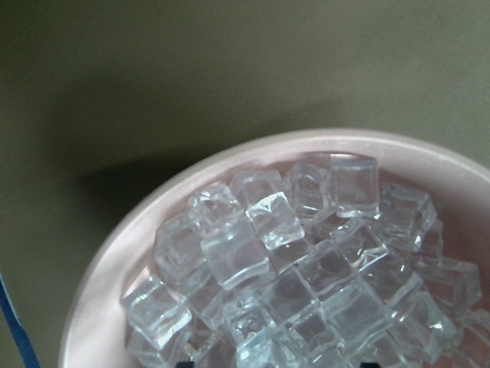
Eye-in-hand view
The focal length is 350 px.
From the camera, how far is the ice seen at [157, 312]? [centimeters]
17.2 centimeters
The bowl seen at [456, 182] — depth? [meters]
0.133 meters
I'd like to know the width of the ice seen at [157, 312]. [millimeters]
30 millimeters
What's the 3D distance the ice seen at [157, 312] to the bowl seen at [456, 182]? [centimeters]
14.3 centimeters
